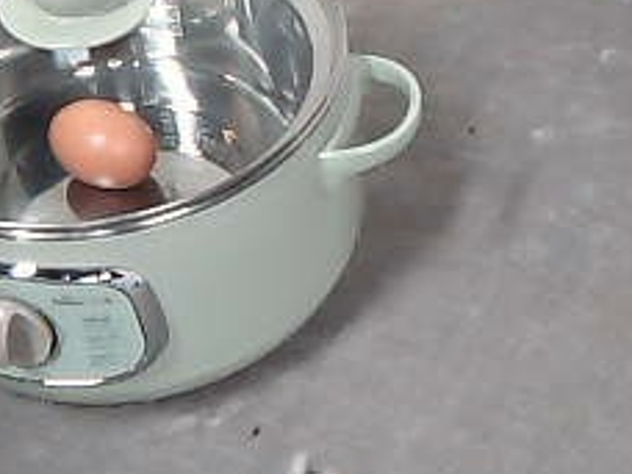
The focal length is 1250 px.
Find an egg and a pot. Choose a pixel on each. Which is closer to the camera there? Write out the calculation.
Egg: at (101, 139), depth ≈ 60.8 cm
Pot: at (131, 20), depth ≈ 54.2 cm
Comparison: 54.2 < 60.8
Closer to the camera: pot
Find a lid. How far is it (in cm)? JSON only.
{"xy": [45, 1], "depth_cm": 53.7}
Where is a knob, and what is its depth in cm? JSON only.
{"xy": [15, 334], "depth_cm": 52.6}
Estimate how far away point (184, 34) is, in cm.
64.1
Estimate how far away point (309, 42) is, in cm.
58.5
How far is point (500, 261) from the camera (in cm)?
65.4
